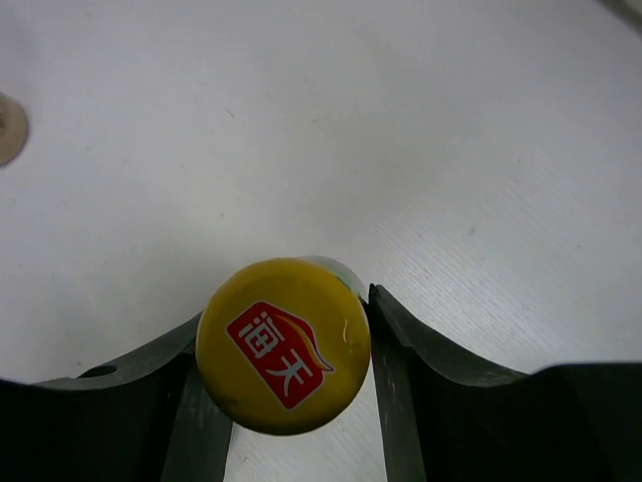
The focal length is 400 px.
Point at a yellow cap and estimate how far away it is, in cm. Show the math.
Location: (284, 335)
Endpoints: (221, 409), (345, 285)
Apparent span = √((345 − 221)² + (409 − 285)²) = 175 px
Real span ≈ 3.8 cm
Depth = focal length × real span / apparent span = 400 × 3.8 / 175 = 8.7 cm
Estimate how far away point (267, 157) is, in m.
0.29
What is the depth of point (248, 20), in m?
0.31
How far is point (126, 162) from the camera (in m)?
0.30
